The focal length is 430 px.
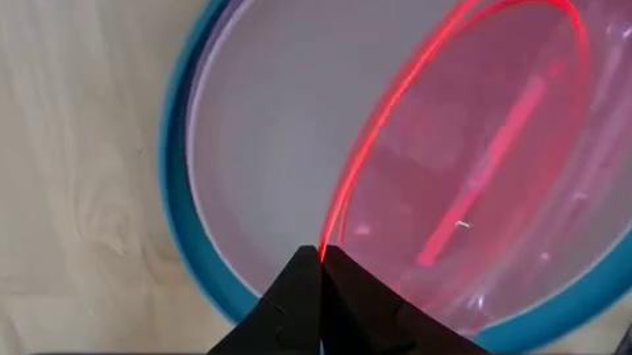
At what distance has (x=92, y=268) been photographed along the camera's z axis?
0.770 ft

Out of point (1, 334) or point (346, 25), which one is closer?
point (346, 25)

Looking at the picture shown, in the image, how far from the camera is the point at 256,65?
177 mm

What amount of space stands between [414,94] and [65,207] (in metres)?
0.186

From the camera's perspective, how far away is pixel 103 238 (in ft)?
0.743

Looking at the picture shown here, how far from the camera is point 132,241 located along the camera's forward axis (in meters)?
0.229

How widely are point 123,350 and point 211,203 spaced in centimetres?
14.7

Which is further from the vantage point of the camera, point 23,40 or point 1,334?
point 1,334

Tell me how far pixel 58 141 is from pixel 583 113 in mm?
251

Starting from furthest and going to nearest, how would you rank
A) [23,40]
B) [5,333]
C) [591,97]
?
1. [5,333]
2. [591,97]
3. [23,40]

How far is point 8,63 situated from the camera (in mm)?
180

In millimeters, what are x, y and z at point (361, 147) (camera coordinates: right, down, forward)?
(21, -14, 208)

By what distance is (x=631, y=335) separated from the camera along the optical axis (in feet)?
0.994

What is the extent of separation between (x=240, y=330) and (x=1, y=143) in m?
0.199

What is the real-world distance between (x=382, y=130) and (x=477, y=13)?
2.41 inches

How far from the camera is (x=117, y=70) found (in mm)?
188

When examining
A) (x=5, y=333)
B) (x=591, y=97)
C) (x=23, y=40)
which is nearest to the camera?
(x=23, y=40)

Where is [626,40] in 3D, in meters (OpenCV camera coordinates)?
(0.132, -0.058, 0.197)

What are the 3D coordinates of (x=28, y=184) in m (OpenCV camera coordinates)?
(-0.149, 0.004, 0.207)

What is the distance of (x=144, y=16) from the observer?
179 mm

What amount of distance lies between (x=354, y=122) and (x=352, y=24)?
43mm

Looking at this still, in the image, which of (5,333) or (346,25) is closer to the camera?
(346,25)

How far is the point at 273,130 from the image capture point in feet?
0.635
